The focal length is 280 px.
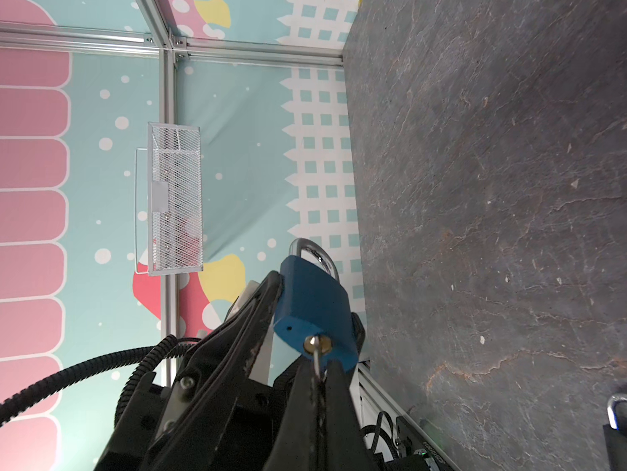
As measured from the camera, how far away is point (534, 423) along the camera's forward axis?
0.791 ft

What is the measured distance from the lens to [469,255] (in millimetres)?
300

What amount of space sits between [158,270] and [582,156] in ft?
1.856

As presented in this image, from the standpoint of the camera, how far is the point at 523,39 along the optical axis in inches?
8.60

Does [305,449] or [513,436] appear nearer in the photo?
[305,449]

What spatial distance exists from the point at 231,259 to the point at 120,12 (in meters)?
0.544

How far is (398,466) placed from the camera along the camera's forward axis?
1.222 feet

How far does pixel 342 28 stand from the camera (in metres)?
0.651

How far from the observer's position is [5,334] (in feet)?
1.906

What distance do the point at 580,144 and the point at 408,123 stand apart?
238 mm

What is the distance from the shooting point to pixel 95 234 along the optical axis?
2.036 feet

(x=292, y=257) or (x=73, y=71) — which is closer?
(x=292, y=257)

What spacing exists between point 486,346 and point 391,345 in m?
0.238

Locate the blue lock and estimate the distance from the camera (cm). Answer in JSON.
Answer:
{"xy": [309, 302], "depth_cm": 11.3}

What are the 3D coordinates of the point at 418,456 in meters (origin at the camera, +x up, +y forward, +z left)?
(-0.277, 0.391, -0.143)

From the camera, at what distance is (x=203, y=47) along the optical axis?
2.192 ft

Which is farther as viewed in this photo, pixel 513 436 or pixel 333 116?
pixel 333 116

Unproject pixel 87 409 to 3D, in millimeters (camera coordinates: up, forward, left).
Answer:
(-322, 594, 448)

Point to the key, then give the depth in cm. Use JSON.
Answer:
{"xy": [316, 352], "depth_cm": 10.0}
